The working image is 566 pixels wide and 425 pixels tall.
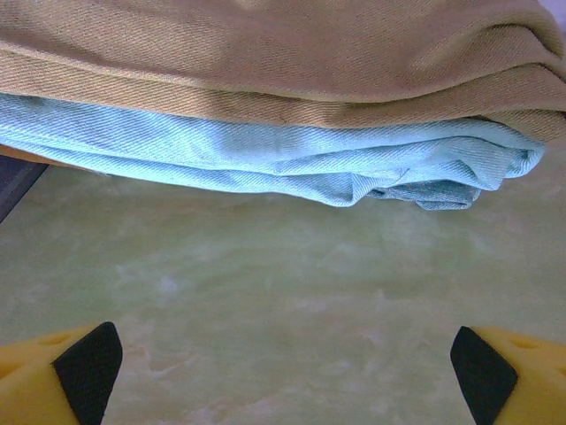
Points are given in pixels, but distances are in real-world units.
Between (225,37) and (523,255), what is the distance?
19.3 centimetres

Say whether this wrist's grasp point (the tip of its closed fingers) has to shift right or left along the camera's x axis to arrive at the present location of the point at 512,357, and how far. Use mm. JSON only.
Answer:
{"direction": "right", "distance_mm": 47}

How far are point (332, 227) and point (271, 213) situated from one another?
0.04 m

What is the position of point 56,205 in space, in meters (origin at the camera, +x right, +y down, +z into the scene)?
(-0.160, -0.004, 0.243)

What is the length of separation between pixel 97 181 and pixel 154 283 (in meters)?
0.11

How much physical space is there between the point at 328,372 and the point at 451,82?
14.0 cm

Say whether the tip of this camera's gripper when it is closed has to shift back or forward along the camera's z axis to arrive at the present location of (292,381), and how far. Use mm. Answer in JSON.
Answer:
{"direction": "forward", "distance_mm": 61}

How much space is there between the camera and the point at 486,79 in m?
0.15

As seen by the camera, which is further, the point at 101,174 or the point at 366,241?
the point at 101,174

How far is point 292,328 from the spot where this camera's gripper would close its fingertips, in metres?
0.08

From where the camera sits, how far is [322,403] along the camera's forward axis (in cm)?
14.9

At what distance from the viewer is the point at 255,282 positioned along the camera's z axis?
191mm

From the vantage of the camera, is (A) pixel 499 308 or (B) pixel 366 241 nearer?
(A) pixel 499 308

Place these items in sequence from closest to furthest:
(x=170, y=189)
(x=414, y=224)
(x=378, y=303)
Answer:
1. (x=378, y=303)
2. (x=414, y=224)
3. (x=170, y=189)

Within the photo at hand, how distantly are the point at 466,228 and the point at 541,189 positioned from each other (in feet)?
0.21

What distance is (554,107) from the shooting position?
14.7 cm

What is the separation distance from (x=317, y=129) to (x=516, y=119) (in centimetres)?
8.8

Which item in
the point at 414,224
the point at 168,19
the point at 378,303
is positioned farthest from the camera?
the point at 414,224

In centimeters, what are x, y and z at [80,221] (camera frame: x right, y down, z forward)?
(-13.6, 0.6, 23.1)

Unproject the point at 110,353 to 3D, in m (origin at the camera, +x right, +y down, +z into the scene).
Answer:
(-0.044, 0.036, 0.088)

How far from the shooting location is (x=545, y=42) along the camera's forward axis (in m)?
0.16

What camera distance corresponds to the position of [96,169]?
0.19m

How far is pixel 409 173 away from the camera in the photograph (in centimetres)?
19.1

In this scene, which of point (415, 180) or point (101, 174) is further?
point (101, 174)

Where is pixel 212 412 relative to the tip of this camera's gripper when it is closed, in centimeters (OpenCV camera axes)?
(-3.2, 5.7, 5.4)

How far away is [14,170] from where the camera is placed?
25.3cm

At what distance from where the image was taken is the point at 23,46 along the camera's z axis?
132 millimetres
